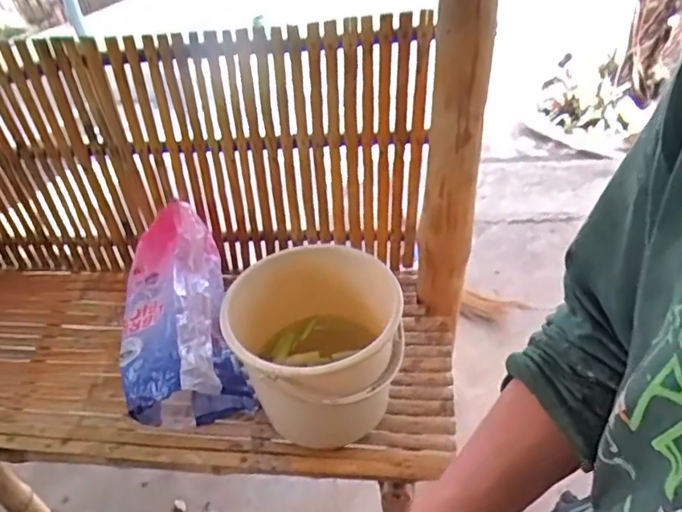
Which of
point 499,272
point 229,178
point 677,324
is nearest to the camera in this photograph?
point 677,324

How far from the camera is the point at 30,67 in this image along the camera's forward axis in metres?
1.20

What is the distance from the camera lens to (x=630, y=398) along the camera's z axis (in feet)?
1.08

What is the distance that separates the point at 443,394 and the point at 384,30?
73.4cm

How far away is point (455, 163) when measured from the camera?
1.15 metres

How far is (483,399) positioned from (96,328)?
3.621 ft

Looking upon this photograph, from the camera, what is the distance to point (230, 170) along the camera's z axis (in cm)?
135.7

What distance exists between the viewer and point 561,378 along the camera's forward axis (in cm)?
45.0

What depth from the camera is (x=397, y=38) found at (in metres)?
1.16

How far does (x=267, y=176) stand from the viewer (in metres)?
1.39

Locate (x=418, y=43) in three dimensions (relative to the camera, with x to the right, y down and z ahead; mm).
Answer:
(147, -406, 1145)

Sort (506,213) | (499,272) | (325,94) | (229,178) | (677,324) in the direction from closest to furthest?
(677,324), (325,94), (229,178), (499,272), (506,213)

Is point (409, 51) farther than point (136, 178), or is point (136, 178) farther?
point (136, 178)

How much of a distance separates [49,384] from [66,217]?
429mm

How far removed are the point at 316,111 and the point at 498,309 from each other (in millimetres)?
943

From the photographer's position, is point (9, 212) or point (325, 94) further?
point (9, 212)

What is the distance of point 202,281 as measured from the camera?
4.026 feet

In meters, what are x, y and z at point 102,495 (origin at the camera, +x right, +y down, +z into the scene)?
(-0.628, 0.630, 1.521)

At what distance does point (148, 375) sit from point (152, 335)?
0.11 meters

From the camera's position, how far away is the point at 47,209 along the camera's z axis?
145.5 cm

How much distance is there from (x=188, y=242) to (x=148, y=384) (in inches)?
15.19

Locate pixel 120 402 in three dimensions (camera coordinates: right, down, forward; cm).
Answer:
(-47.6, 31.5, 124.8)

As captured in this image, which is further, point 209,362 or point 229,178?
point 229,178
